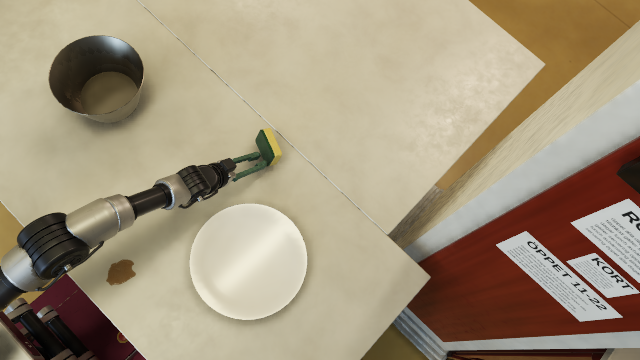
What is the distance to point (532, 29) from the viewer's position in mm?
2880

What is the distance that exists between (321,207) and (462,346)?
0.880 metres

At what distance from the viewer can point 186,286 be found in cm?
137.2

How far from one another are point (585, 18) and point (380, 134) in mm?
2075

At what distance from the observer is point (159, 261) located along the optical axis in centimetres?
138.4

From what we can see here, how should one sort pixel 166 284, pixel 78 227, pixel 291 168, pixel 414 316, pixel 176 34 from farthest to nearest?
pixel 414 316, pixel 176 34, pixel 291 168, pixel 166 284, pixel 78 227

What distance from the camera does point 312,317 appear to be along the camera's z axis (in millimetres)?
1383

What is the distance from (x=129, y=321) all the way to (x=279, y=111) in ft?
2.387

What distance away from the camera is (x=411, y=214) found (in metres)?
2.418

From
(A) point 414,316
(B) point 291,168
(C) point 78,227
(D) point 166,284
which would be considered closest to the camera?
(C) point 78,227

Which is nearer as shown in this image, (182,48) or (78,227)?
(78,227)

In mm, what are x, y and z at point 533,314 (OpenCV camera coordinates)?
(526, 331, 1259)

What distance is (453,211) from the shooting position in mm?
1253

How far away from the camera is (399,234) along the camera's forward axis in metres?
2.288

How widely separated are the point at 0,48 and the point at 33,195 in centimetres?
48.5

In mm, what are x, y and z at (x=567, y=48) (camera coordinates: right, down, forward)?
(1388, -738, 2866)

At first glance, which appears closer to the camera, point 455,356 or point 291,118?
point 291,118

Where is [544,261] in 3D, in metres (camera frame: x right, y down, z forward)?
(0.461, 0.167, 1.048)

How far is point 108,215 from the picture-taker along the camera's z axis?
1041mm

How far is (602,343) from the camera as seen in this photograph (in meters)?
1.147

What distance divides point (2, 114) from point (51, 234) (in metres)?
0.690

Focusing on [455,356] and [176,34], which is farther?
[455,356]

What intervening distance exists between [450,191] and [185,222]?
39.76 inches
